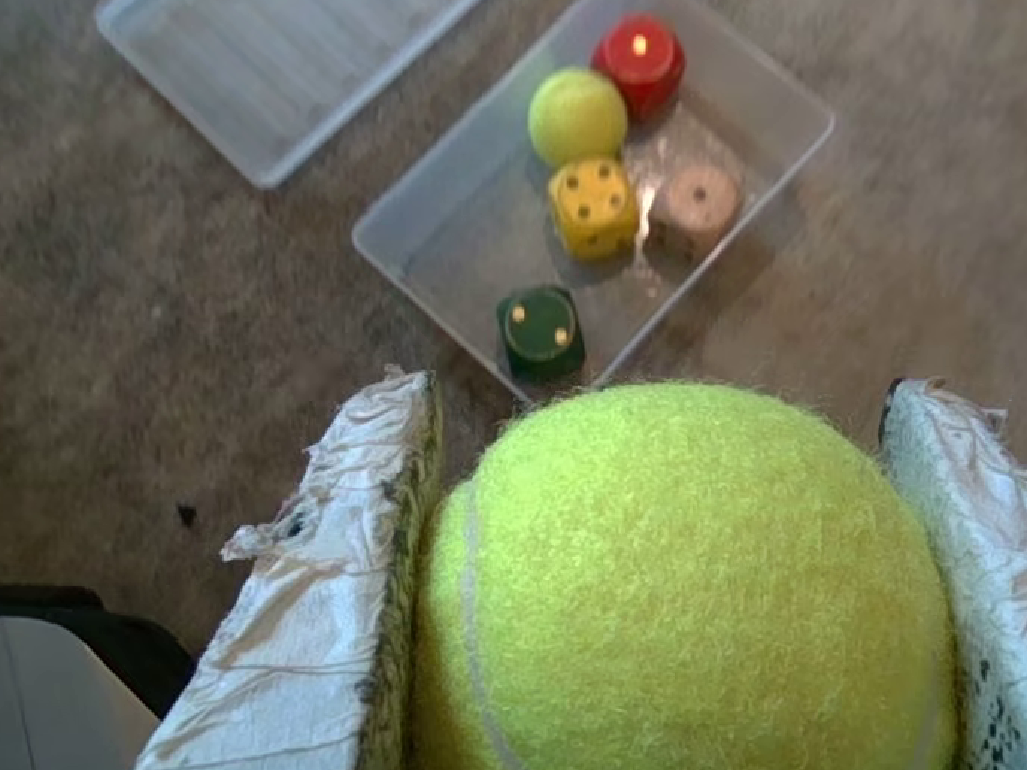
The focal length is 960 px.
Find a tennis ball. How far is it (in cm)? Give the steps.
Pixel: (575, 115)
Edge pixels: (529, 124), (624, 105)
Size in pixels = √((624 − 529)² + (124 − 105)²) = 97 px
Real size ≈ 6.4 cm
Depth = focal length × real size ÷ size in pixels = 960 × 6.4 ÷ 97 = 63.3 cm
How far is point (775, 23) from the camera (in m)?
0.695
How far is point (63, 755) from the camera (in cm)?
38.4
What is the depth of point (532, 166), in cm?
67.5
